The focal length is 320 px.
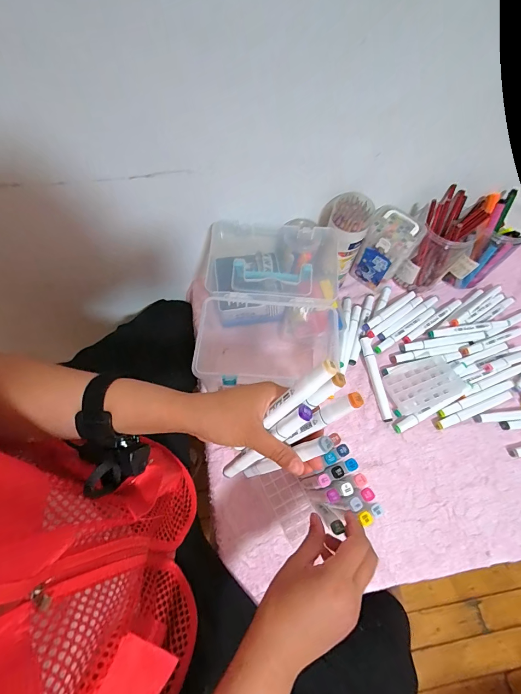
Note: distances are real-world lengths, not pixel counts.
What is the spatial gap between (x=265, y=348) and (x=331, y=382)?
12.35 inches

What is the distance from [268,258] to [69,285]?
0.38m

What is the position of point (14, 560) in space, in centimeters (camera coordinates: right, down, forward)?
(-14.4, 12.5, 18.8)

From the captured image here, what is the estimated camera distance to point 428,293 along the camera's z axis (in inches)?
26.19

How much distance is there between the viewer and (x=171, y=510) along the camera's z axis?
0.46m

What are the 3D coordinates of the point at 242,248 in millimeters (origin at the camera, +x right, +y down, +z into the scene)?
(-33, -179, 586)

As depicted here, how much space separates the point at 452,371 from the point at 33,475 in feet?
1.94

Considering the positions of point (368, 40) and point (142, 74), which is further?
point (368, 40)

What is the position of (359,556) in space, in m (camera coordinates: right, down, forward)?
(0.093, 0.197, 0.303)

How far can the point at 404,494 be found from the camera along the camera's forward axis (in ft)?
1.63

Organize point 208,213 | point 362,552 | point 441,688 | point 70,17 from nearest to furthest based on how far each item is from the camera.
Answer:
point 70,17
point 362,552
point 208,213
point 441,688

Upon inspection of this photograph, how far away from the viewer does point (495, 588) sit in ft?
2.82

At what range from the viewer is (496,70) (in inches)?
15.86

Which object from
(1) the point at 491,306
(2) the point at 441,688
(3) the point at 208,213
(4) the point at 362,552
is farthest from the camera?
(2) the point at 441,688

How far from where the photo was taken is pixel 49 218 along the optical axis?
1.575ft

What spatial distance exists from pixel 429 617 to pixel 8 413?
1061 millimetres

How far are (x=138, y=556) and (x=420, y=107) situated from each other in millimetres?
643

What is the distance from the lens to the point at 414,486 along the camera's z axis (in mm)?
501

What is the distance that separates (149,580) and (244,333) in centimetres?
38.8

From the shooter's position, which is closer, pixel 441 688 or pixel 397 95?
pixel 397 95

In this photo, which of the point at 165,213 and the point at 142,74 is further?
the point at 165,213

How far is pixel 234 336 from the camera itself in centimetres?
59.8

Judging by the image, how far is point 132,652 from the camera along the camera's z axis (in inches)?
10.67
